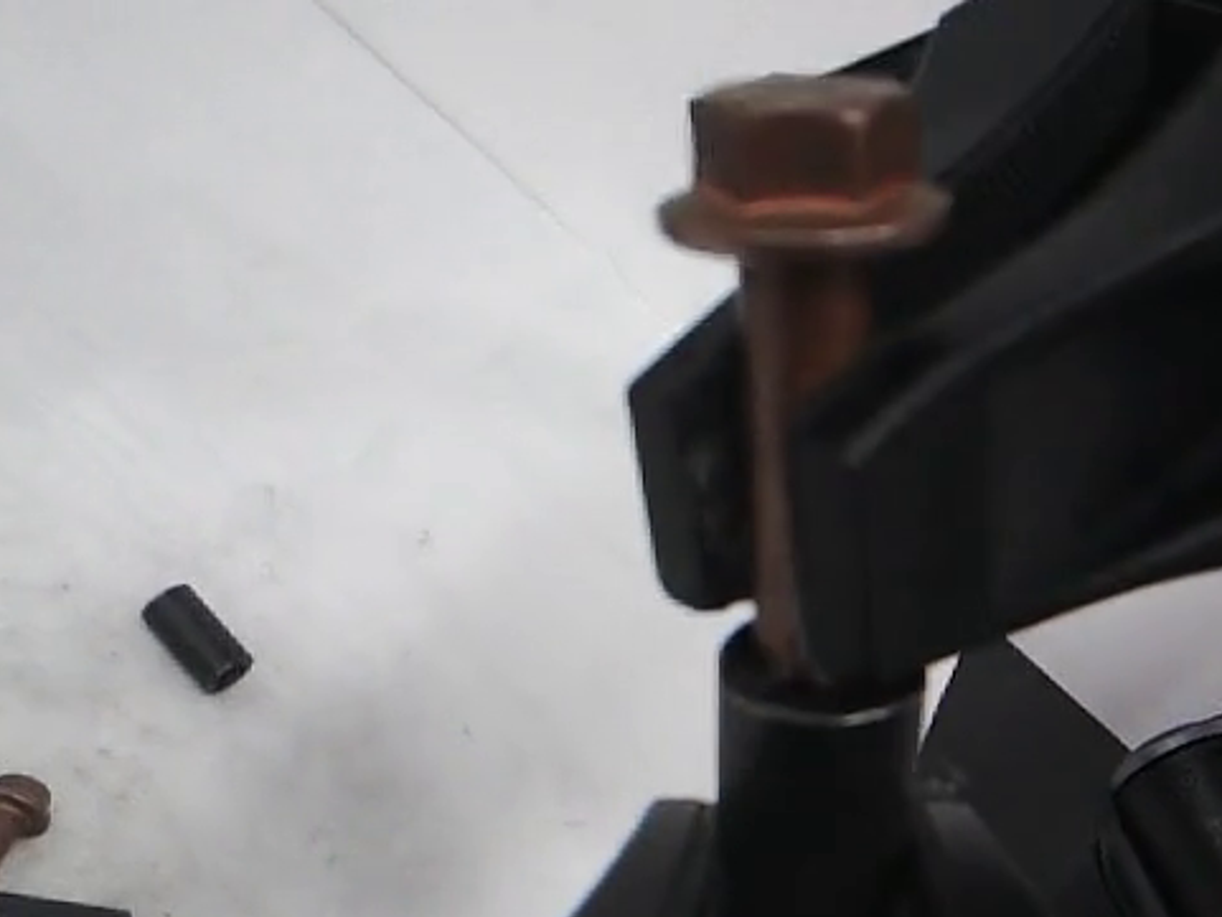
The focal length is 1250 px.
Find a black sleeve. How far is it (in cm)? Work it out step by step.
Pixel: (809, 852)
Opposite edges: (718, 820), (911, 828)
Apparent size = √((911 − 718)² + (828 − 820)²) = 193 px
Actual size ≈ 1.7 cm
Depth = focal length × actual size / apparent size = 1250 × 1.7 / 193 = 11.0 cm
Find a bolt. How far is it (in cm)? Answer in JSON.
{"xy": [791, 410], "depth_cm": 8.6}
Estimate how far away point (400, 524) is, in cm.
51.4
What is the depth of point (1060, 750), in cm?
73.5
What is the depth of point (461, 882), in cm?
42.3
